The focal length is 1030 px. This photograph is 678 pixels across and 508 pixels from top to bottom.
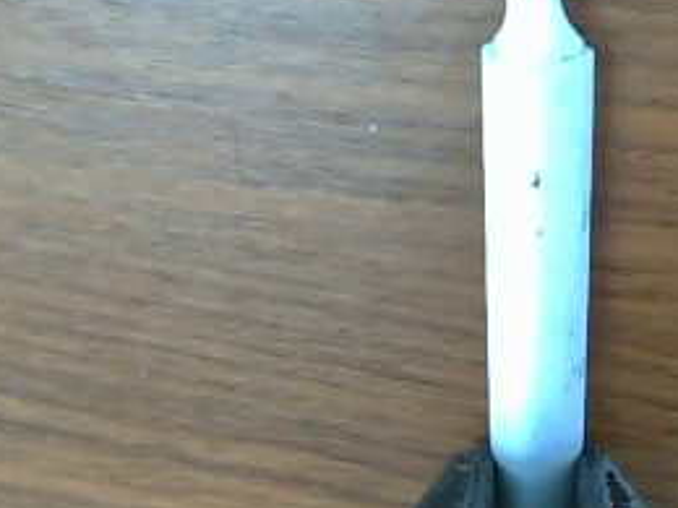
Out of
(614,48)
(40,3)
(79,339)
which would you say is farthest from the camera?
(79,339)

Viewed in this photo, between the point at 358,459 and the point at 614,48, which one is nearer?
the point at 614,48

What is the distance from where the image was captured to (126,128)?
141 mm

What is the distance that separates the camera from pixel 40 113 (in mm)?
144

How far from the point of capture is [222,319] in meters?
0.151

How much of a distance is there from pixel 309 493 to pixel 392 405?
0.024m

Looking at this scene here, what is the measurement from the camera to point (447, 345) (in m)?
0.141

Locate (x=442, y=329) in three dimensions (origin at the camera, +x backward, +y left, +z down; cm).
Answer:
(-14.0, -1.4, 1.0)

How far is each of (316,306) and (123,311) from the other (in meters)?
0.029

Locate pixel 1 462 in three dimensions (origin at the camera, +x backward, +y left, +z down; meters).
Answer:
(-0.179, 0.054, 0.035)

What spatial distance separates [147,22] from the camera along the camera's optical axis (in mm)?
133

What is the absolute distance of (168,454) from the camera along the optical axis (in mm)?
167

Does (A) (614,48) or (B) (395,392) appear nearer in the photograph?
(A) (614,48)

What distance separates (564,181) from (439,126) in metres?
0.017

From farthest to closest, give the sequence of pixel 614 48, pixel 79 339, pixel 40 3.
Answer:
pixel 79 339
pixel 40 3
pixel 614 48

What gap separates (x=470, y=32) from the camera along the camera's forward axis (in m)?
0.120

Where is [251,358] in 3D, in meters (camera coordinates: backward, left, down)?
(-0.153, 0.012, 0.015)

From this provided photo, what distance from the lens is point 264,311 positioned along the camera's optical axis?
0.148 meters

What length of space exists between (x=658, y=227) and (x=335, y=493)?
6.8cm

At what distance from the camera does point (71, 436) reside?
0.561 feet

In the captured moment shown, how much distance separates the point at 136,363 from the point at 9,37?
0.158 feet

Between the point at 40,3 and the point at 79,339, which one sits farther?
the point at 79,339

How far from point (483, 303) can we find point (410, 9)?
3.9 centimetres
